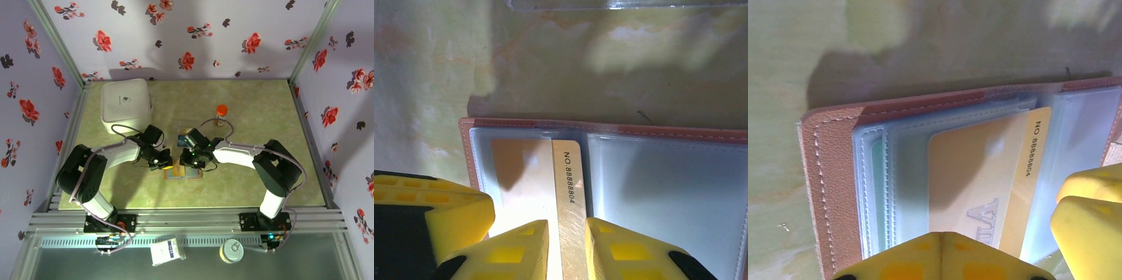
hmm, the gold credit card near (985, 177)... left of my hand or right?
Right

